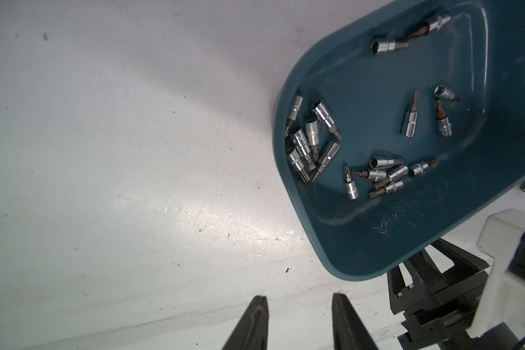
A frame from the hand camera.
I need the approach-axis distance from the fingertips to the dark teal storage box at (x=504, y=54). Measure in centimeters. 15.7 cm
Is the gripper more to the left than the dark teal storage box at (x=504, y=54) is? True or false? True
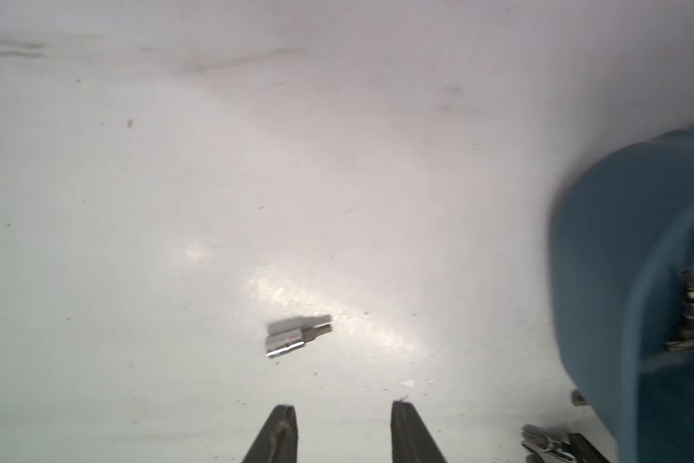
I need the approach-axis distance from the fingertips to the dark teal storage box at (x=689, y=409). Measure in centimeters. 6.3 cm
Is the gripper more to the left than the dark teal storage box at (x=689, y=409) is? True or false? True
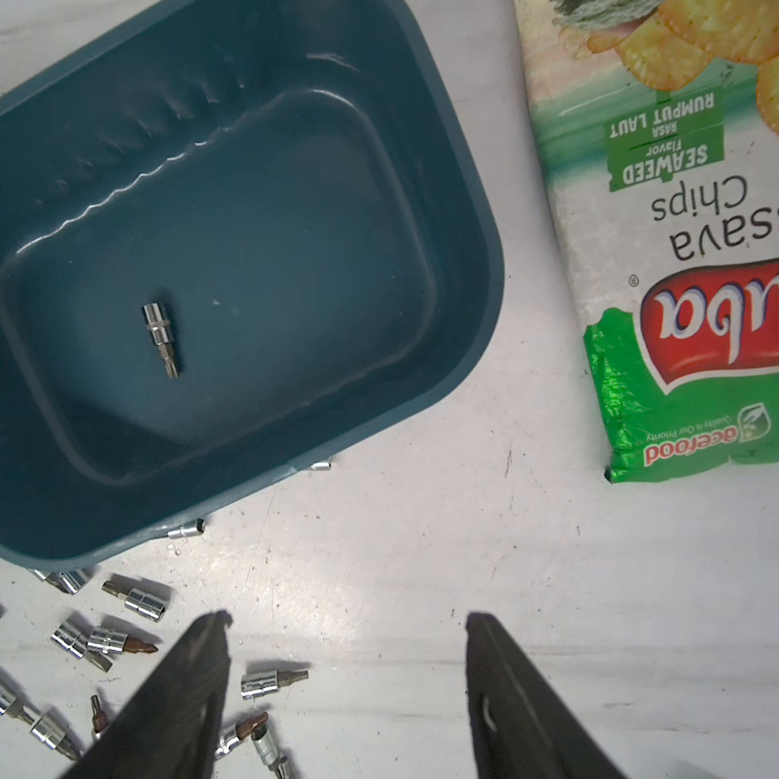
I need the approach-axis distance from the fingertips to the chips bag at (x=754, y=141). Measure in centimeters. 16.5 cm
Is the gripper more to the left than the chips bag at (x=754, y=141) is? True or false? True
